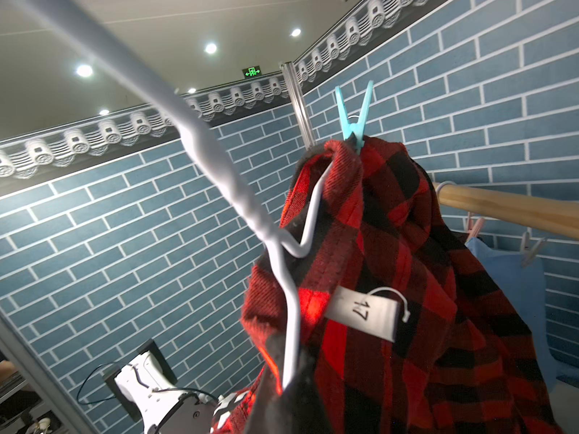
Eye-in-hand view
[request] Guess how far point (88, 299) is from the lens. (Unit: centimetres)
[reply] 63.4 centimetres
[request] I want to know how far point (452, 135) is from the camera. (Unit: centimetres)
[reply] 57.5 centimetres
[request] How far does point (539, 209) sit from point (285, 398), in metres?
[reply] 0.317 metres
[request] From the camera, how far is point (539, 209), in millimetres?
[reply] 253 millimetres
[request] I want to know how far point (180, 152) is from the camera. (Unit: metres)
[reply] 0.725 metres
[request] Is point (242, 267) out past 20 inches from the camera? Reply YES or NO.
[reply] YES
